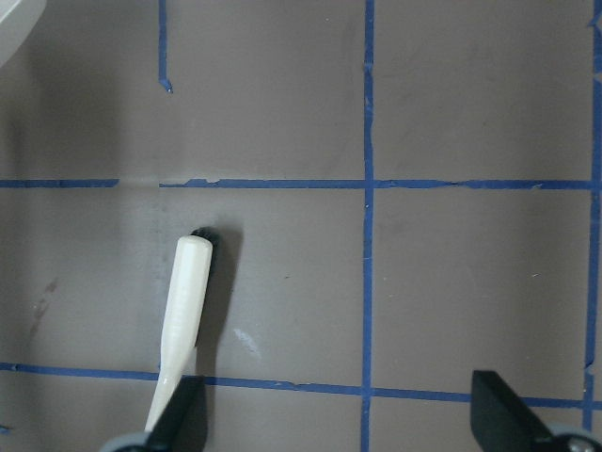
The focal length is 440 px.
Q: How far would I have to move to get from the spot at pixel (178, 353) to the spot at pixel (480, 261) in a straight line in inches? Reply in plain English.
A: That's roughly 13.5 in.
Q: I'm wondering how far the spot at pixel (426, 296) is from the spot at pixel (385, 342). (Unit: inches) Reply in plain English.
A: Roughly 2.8 in in a straight line.
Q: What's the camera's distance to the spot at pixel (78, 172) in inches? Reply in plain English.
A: The camera is 21.1 in from the spot at pixel (78, 172).
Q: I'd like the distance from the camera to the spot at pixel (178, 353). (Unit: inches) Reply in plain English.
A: Looks like 18.8 in.
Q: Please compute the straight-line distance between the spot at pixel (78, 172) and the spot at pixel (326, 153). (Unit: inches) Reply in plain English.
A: Best guess: 12.0 in.
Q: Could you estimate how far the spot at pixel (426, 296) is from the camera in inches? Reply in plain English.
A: Close to 19.0 in.
